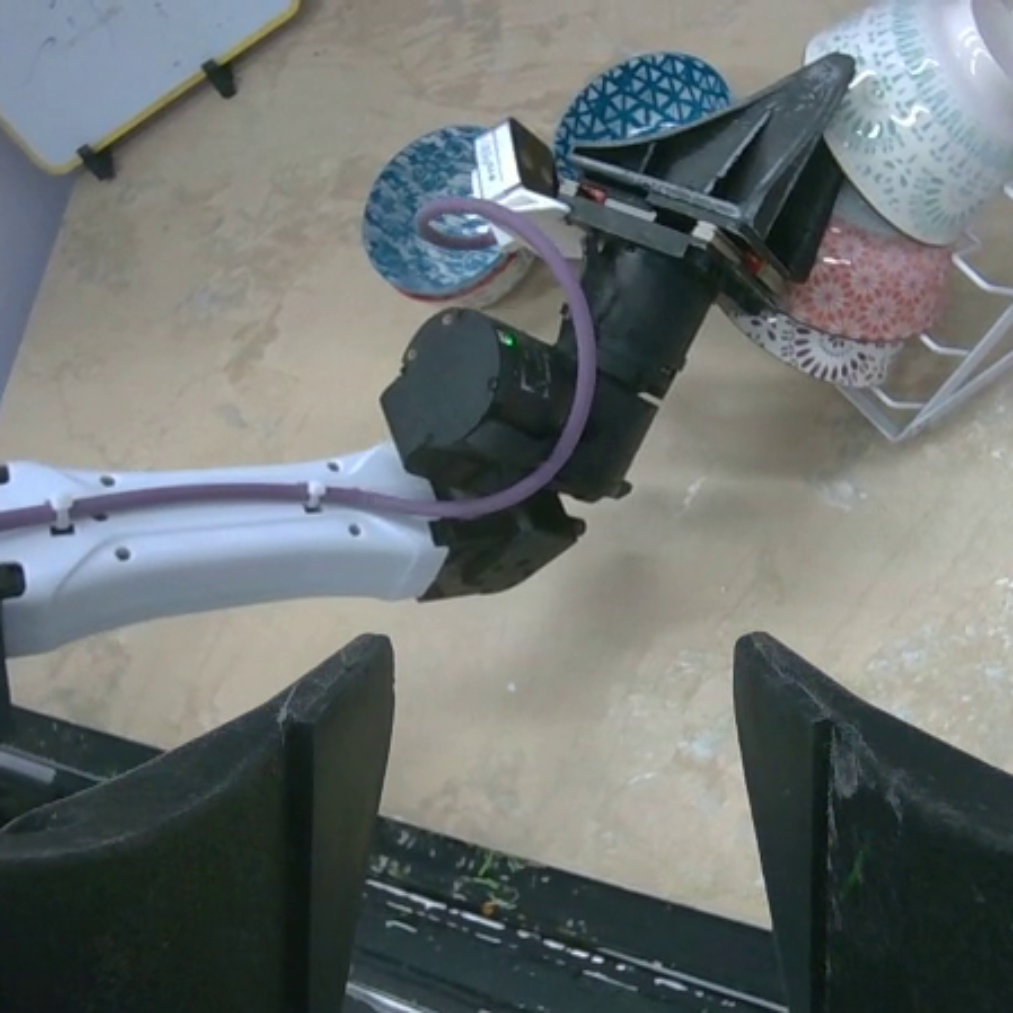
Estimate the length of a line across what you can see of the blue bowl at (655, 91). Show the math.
Actual size ≈ 10.4 cm
Edges: (557, 135), (712, 68)
Size in pixels = √((712 − 557)² + (135 − 68)²) = 169 px
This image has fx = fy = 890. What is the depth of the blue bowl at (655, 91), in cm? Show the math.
Depth = focal length × actual size ÷ size in pixels = 890 × 10.4 ÷ 169 = 54.8 cm
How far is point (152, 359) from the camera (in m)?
0.746
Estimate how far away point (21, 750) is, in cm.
69.7
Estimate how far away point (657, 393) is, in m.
0.398
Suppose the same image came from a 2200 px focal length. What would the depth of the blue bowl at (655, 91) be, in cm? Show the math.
Depth = focal length × actual size ÷ size in pixels = 2200 × 10.4 ÷ 169 = 135.4 cm
